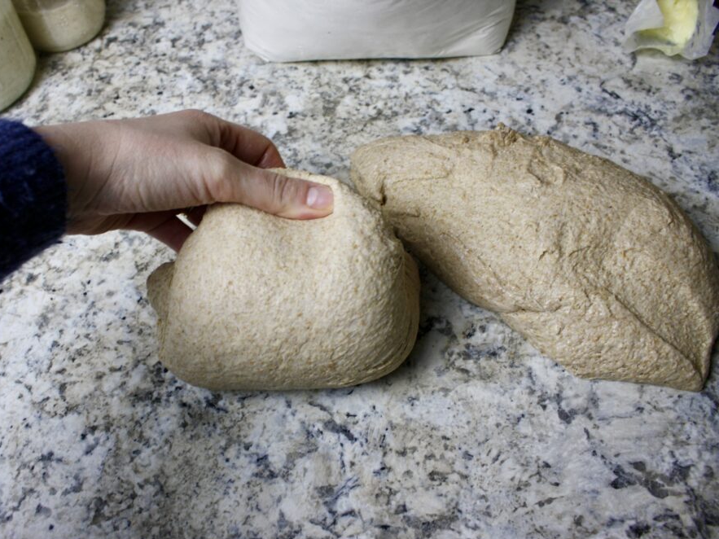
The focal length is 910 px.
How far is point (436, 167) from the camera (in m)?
0.64
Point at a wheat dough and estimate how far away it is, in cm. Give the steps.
Location: (288, 298)
Endpoints: (158, 313), (418, 282)
Span in the image = √((418 − 158)² + (313 − 282)²) = 262 px
Real span ≈ 16.5 cm
Distance = focal length × real span ÷ span in the image = 910 × 16.5 ÷ 262 = 57.3 cm
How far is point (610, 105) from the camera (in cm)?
76.5
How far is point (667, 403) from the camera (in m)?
0.60
